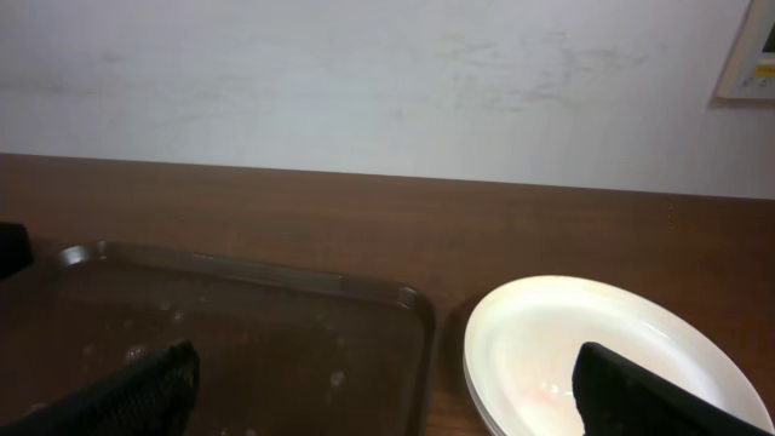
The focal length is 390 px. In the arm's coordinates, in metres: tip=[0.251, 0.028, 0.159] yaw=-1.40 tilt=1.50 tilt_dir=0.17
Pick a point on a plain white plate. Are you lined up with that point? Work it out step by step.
Plain white plate: at (545, 314)
Spot straight below the gripper: below the picture
Offset right in the picture ≈ 0.140 m
Offset up in the picture ≈ 0.193 m
Picture right, in the arm's axes = (cos(yaw), sin(yaw)) = (cos(-1.40), sin(-1.40)) = (0.170, -0.985)
Picture up, in the arm's axes = (-sin(yaw), cos(yaw)) = (0.985, 0.170)
Move = offset right × picture right + offset up × picture up = 0.140 × (0.170, -0.985) + 0.193 × (0.985, 0.170) = (0.214, -0.105) m
Goal = tip + move = (0.251, 0.028) + (0.214, -0.105) = (0.465, -0.077) m
Length of the move = √(0.214² + (-0.105)²) = 0.238 m
Lined up (within 0.02 m)? 0.238 ≥ 0.02, so no
